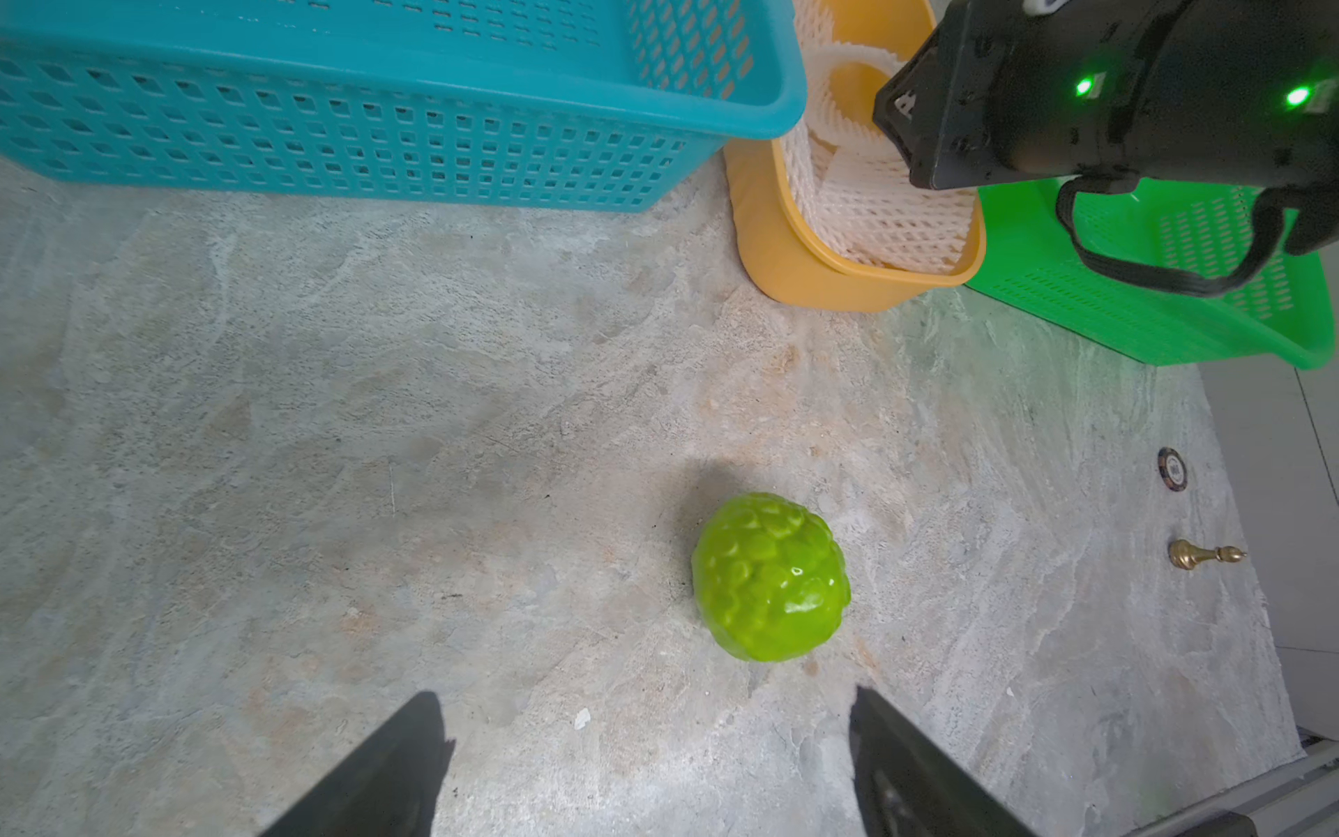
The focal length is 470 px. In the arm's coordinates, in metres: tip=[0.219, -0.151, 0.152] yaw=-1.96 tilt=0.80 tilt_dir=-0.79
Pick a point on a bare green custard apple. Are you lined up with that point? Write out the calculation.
Bare green custard apple: pixel (769, 565)
Where the gripper would land if lowered vertically: (543, 626)
Error right in the picture ≈ 0.087 m
Error up in the picture ≈ 0.026 m
Picture right, in the arm's axes = (cos(yaw), sin(yaw)) = (cos(-1.96), sin(-1.96)) = (-0.379, -0.925)
Picture up, in the arm's axes = (-sin(yaw), cos(yaw)) = (0.925, -0.379)
Move = error right × picture right + error up × picture up = 0.087 × (-0.379, -0.925) + 0.026 × (0.925, -0.379) = (-0.009, -0.090) m
Target = tip + move = (0.219, -0.151) + (-0.009, -0.090) = (0.210, -0.241) m
Distance to move = √((-0.009)² + (-0.090)²) = 0.090 m
Lined up (within 0.02 m)? 0.090 ≥ 0.02, so no
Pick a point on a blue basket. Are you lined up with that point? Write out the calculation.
Blue basket: pixel (532, 102)
Where the gripper would land if lowered vertically: (543, 626)
Error right in the picture ≈ -0.028 m
Error up in the picture ≈ 0.171 m
Picture right, in the arm's axes = (cos(yaw), sin(yaw)) = (cos(-1.96), sin(-1.96)) = (-0.379, -0.925)
Picture up, in the arm's axes = (-sin(yaw), cos(yaw)) = (0.925, -0.379)
Move = error right × picture right + error up × picture up = -0.028 × (-0.379, -0.925) + 0.171 × (0.925, -0.379) = (0.169, -0.039) m
Target = tip + move = (0.219, -0.151) + (0.169, -0.039) = (0.388, -0.190) m
Distance to move = √(0.169² + (-0.039)²) = 0.173 m
Lined up (within 0.02 m)? 0.173 ≥ 0.02, so no
